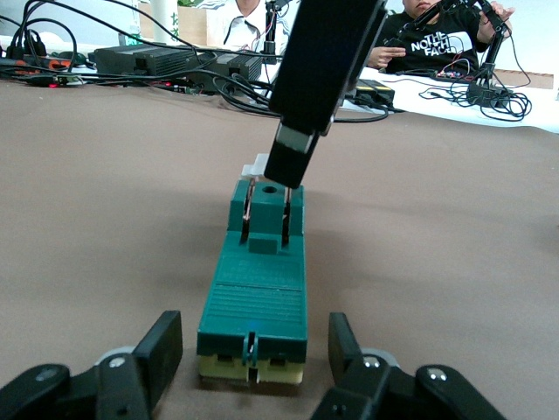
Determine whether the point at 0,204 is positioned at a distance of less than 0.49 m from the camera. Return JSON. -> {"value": true}
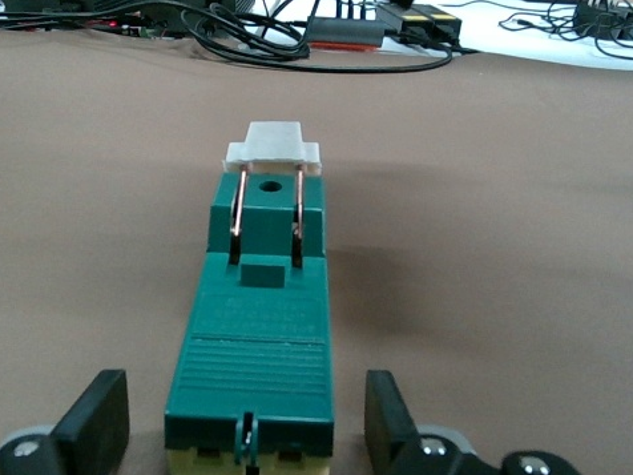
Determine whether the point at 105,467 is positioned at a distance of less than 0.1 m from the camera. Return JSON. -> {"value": false}
